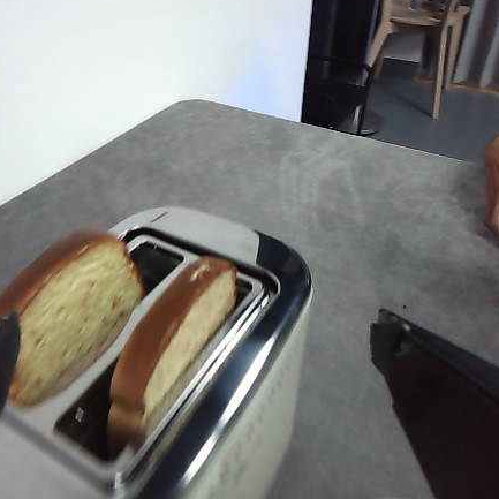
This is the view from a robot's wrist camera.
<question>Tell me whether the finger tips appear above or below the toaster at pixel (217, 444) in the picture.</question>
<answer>Above.</answer>
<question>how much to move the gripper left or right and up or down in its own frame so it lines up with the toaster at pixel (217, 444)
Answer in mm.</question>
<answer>9 mm right, 115 mm down.</answer>
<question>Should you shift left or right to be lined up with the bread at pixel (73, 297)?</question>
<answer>Left.</answer>
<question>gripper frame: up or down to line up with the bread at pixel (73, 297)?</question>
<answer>Down.</answer>
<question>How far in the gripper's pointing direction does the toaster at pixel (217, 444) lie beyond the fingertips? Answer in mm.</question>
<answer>About 83 mm.</answer>
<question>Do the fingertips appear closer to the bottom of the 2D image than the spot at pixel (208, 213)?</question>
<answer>Yes.</answer>
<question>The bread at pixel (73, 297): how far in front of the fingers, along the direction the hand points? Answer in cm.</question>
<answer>About 15.1 cm.</answer>
